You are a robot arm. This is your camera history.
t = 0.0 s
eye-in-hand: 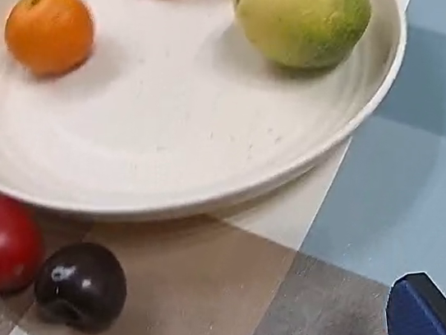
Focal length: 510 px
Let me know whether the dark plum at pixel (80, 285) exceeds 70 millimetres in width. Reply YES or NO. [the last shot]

NO

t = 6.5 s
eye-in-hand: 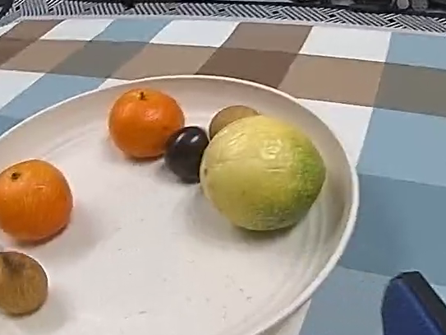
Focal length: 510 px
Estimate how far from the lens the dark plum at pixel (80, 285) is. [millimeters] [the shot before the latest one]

147 millimetres

